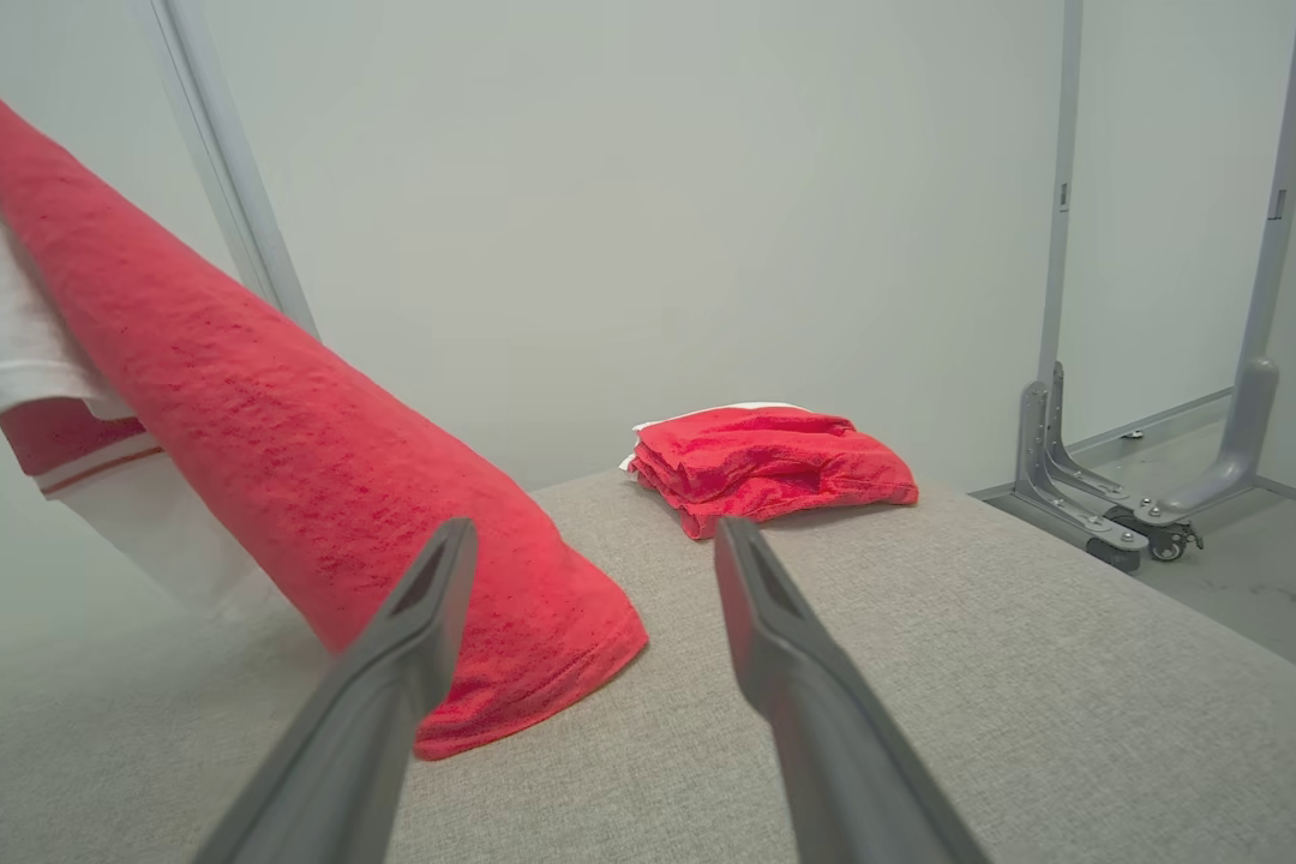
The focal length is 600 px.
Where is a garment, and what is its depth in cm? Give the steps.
Pixel: (757, 460)
Edges: (642, 484), (882, 444)
Size in the image = sqrt((882 - 642)^2 + (484 - 444)^2) = 243 px
Actual size ≈ 16.7 cm
Depth = focal length * actual size / size in the image = 600 * 16.7 / 243 = 41.2 cm
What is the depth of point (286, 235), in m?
0.672
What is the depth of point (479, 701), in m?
0.258
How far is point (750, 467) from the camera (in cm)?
38.6
